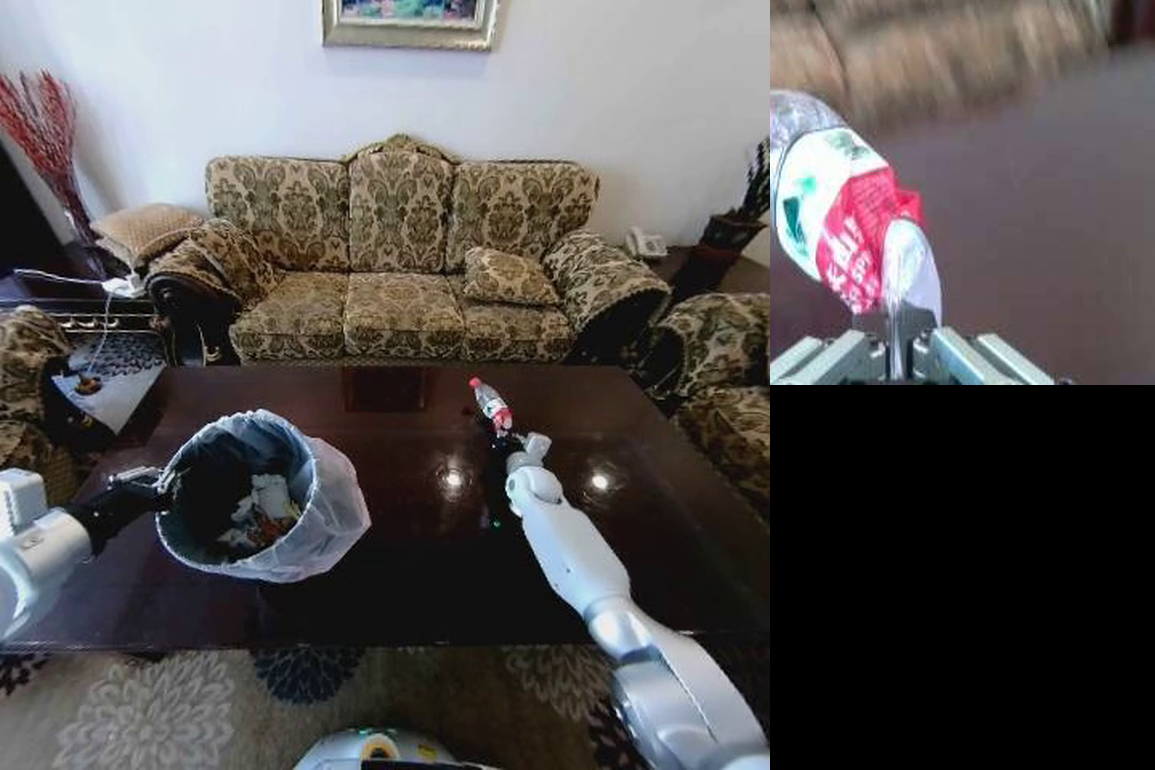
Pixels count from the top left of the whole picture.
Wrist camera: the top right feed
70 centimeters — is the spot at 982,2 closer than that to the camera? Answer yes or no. No.
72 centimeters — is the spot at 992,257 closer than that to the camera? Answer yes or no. Yes.
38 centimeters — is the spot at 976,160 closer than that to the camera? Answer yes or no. No.
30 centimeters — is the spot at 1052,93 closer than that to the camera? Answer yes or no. No.
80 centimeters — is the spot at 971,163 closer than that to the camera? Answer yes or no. Yes.
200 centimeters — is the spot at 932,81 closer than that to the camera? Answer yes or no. Yes.
